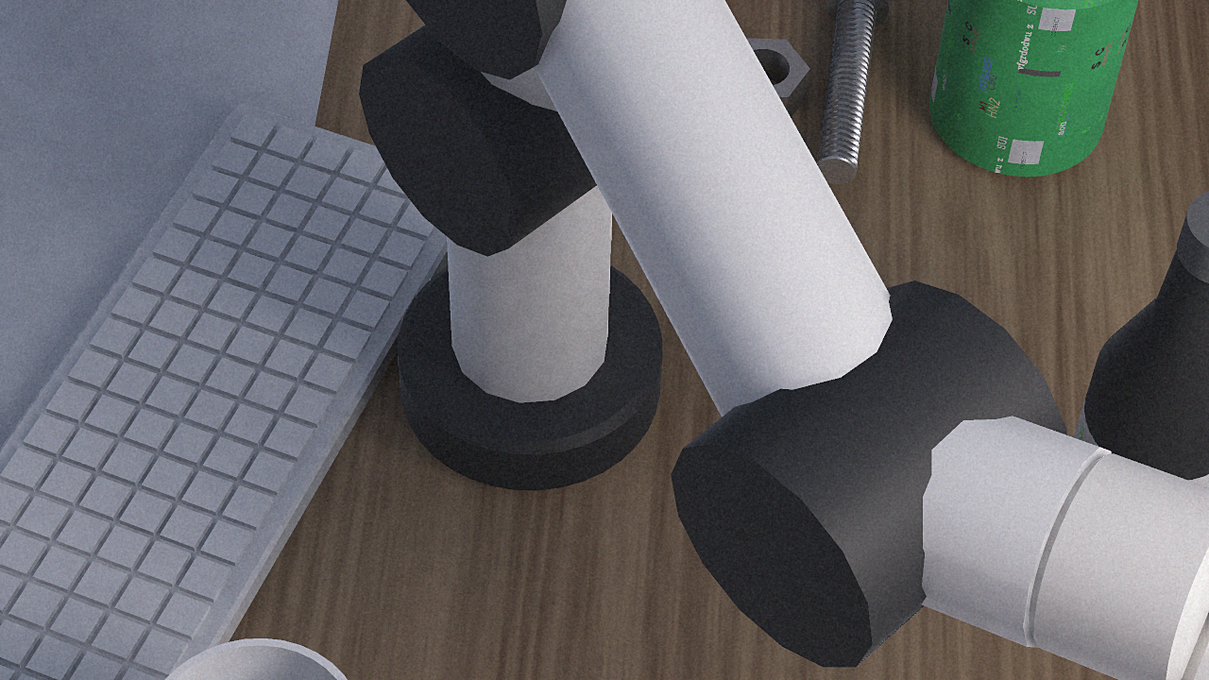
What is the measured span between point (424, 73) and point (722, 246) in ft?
0.52

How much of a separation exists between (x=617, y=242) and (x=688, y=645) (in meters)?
0.22

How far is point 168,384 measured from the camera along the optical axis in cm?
105.8

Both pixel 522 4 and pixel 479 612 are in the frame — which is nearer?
pixel 522 4

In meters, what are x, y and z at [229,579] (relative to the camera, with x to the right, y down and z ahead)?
(-0.154, 0.098, 1.003)

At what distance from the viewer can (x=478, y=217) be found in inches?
35.94

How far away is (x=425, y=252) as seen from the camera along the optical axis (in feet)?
3.64

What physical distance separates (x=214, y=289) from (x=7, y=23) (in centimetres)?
21.7

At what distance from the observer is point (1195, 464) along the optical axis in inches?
35.89

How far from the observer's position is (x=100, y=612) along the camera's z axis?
0.99 meters

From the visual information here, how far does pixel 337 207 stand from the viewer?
1.12m

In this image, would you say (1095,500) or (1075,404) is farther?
(1075,404)

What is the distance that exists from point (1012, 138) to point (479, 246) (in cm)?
32.3

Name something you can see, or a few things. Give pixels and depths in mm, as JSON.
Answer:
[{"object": "bolt", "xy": [847, 86], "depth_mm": 1165}]

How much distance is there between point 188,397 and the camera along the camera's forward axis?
1055 millimetres

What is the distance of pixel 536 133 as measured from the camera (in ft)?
2.90

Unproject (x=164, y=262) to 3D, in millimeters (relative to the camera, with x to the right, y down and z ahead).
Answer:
(-198, -35, 1100)

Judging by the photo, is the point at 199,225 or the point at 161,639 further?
the point at 199,225
